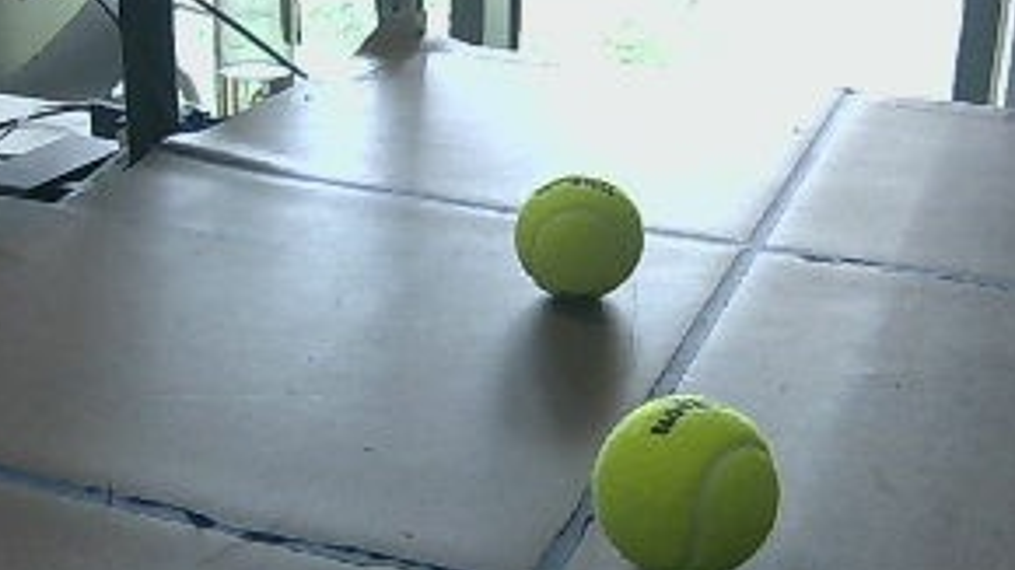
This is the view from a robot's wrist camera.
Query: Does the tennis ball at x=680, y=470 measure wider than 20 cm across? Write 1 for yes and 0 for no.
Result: 0
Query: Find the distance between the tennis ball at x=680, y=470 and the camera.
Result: 57.2 cm
